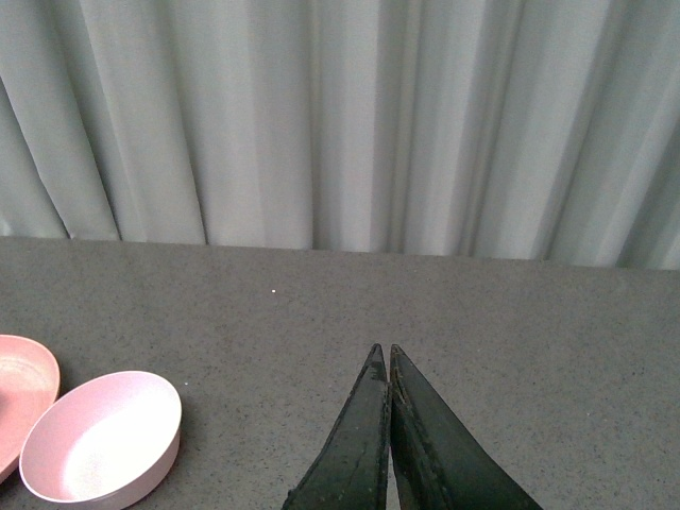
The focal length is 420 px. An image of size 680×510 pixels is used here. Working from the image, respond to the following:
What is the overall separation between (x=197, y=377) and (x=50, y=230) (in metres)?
0.443

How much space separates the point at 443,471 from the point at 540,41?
2.021ft

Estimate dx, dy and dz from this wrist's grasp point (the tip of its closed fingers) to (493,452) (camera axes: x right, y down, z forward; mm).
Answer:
(133, 154, 286)

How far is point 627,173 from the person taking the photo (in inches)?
23.34

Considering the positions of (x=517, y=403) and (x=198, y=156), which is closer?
(x=517, y=403)

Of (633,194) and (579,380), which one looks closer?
(579,380)

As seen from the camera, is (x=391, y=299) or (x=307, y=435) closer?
(x=307, y=435)

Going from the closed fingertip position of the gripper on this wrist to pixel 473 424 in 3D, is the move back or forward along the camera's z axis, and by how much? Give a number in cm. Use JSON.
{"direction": "forward", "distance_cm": 31.0}

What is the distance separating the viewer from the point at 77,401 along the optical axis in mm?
386

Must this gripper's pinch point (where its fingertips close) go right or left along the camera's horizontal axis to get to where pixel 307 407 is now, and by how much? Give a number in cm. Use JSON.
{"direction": "left", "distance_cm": 4.1}

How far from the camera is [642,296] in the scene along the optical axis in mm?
591

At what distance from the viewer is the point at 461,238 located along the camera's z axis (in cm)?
69.6

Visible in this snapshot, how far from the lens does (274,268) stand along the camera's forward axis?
638mm

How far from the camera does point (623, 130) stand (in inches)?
22.80

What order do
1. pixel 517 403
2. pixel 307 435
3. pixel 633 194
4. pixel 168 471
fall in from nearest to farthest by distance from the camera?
pixel 168 471
pixel 307 435
pixel 517 403
pixel 633 194

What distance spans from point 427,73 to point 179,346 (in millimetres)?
474

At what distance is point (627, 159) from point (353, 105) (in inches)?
15.39

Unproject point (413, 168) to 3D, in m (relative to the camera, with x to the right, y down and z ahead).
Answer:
(0.111, -0.139, 0.642)

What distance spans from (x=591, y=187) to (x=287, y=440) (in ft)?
1.851

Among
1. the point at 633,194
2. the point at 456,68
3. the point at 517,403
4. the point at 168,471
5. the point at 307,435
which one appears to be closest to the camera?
the point at 168,471

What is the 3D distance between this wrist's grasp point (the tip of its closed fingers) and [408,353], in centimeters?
40.6

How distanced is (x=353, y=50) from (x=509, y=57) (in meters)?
0.209

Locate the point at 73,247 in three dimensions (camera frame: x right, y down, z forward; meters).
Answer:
(-0.433, -0.021, 0.681)

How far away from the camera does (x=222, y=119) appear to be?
0.581 meters

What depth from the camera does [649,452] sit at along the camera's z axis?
1.272 ft

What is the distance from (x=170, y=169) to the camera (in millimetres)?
616

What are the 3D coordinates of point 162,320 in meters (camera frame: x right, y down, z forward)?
(-0.227, 0.077, 0.537)
